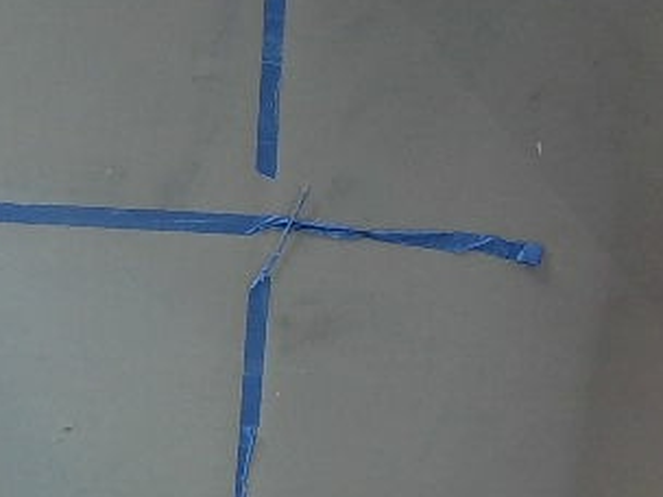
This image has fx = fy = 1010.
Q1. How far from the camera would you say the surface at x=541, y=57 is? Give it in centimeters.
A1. About 50 centimeters from the camera.

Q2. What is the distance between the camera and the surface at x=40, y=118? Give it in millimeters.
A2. That's 485 millimeters.

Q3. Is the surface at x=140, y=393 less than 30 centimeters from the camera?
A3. No.

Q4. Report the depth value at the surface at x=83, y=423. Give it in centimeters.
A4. 50 centimeters.

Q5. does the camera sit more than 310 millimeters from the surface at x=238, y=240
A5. Yes.

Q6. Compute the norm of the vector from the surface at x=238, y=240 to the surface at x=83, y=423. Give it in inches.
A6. That's roughly 5 inches.

